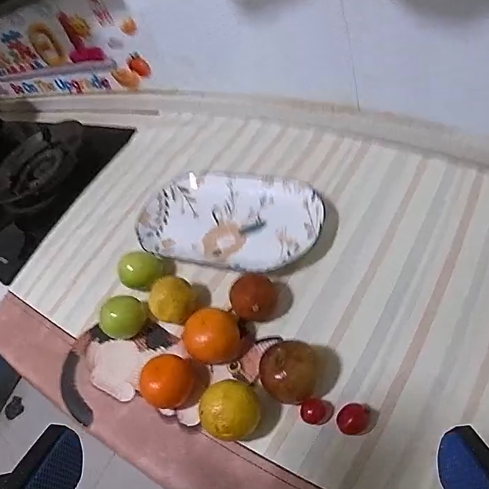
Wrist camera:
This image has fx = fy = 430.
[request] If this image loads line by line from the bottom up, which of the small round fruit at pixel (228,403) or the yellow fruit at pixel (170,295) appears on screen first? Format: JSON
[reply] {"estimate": "the small round fruit"}
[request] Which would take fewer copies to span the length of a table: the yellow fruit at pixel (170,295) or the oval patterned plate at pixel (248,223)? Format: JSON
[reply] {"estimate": "the oval patterned plate"}
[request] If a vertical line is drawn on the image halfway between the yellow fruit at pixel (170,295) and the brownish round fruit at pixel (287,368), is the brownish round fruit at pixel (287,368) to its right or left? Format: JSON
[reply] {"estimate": "right"}
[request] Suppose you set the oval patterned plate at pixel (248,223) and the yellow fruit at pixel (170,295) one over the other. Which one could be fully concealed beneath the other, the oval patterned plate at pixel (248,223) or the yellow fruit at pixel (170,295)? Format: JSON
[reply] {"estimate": "the yellow fruit"}
